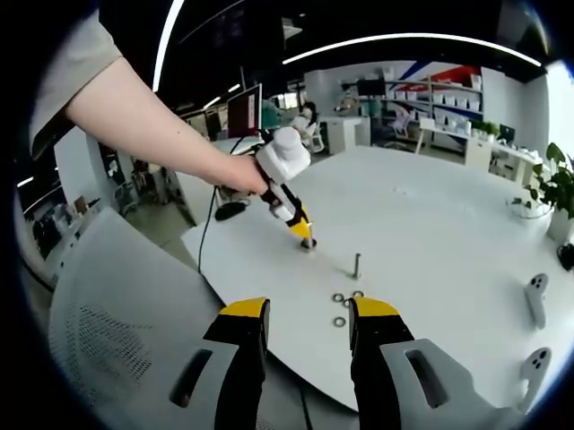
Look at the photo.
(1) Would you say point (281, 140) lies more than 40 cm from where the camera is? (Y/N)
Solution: N
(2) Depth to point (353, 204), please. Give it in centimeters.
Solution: 54.0 cm
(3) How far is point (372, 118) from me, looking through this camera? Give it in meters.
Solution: 3.688 m
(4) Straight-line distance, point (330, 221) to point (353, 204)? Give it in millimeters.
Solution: 106 mm
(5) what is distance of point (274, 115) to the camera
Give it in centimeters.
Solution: 202.8 cm
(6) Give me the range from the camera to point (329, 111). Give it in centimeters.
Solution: 500.2 cm
